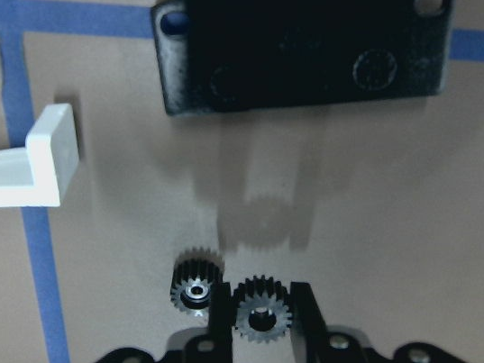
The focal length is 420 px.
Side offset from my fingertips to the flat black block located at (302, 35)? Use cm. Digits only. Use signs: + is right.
1.0
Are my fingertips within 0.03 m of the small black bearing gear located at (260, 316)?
yep
